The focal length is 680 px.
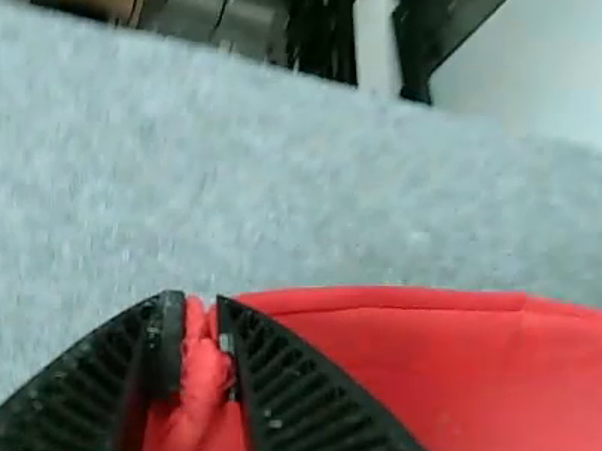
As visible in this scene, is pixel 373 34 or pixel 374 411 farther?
pixel 373 34

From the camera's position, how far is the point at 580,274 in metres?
0.51

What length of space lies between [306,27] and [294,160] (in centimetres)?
92.4

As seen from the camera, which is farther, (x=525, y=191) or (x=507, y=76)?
(x=507, y=76)

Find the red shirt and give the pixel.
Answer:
(480,404)

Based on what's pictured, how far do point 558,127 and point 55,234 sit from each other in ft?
2.45

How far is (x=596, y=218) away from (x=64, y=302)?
0.39m

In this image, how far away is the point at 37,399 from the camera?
3.85 inches

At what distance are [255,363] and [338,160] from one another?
0.38 m

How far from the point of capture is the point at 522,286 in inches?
19.03

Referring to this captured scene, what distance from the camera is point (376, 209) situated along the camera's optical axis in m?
0.47

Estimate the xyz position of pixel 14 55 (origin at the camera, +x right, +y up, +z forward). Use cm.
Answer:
(-19.4, 11.5, 44.0)

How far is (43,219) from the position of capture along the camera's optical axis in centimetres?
39.4

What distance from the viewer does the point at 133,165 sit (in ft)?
1.40

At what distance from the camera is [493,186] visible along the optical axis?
51.8 cm

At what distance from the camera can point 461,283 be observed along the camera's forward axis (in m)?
0.47

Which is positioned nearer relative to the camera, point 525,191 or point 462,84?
point 525,191

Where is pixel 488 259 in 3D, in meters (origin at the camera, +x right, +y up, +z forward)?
(0.126, -0.023, 0.484)
